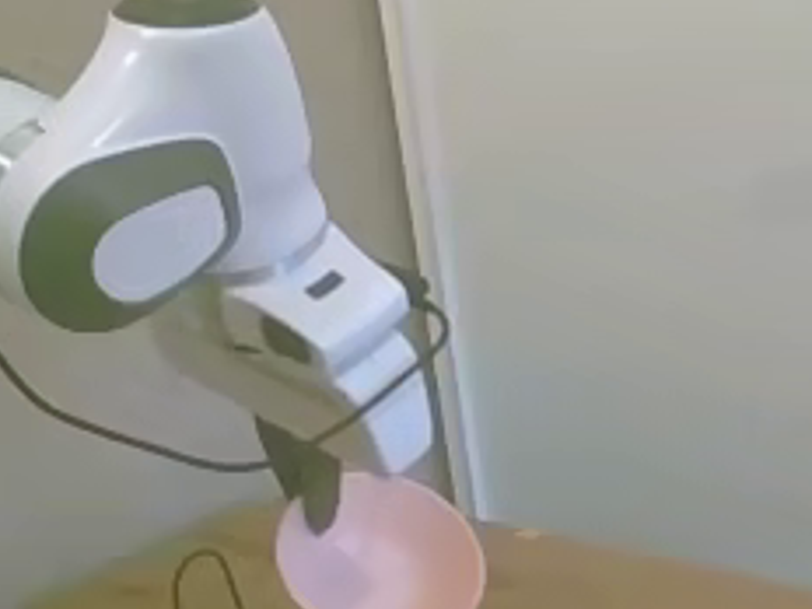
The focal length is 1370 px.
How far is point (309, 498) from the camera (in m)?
0.83
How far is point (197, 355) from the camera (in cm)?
80.7
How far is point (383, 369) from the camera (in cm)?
70.9
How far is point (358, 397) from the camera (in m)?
0.70
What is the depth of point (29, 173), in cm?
60.0
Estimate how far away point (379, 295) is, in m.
0.71
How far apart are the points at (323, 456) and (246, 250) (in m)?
0.17
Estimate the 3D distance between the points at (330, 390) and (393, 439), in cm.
4.4
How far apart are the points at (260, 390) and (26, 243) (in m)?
0.21
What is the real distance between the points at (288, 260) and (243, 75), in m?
0.10
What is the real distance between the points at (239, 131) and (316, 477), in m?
0.24
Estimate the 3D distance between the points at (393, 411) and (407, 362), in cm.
2.7
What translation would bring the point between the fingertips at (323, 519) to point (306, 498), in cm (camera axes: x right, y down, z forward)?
-0.7, -1.6, -2.6
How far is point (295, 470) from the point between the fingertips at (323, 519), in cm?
5.2
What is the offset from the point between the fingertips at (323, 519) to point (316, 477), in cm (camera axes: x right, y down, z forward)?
0.2, -3.1, -4.4
